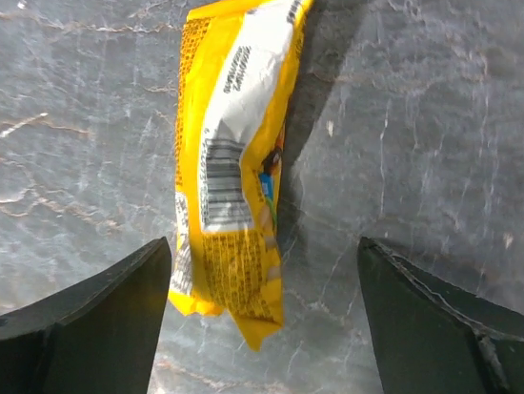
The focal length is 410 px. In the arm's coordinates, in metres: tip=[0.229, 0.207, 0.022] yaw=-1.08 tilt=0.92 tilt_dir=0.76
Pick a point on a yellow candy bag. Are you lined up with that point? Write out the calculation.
Yellow candy bag: pixel (243, 31)
Where the gripper would land if it went straight down: (263, 247)
Offset right in the image ≈ -0.001 m
Offset up in the image ≈ 0.072 m
Image right, in the arm's axes = (cos(yaw), sin(yaw)) = (cos(-1.08), sin(-1.08)) = (0.471, -0.882)
Image up, in the arm's axes = (-sin(yaw), cos(yaw)) = (0.882, 0.471)
Move = offset right * image right + offset up * image up = -0.001 * (0.471, -0.882) + 0.072 * (0.882, 0.471) = (0.063, 0.035) m
New position = tip + move = (0.229, 0.207) + (0.063, 0.035) = (0.292, 0.242) m
Distance to move = sqrt(0.063^2 + 0.035^2) = 0.072 m
Lined up (within 0.02 m)? 0.072 >= 0.02, so no
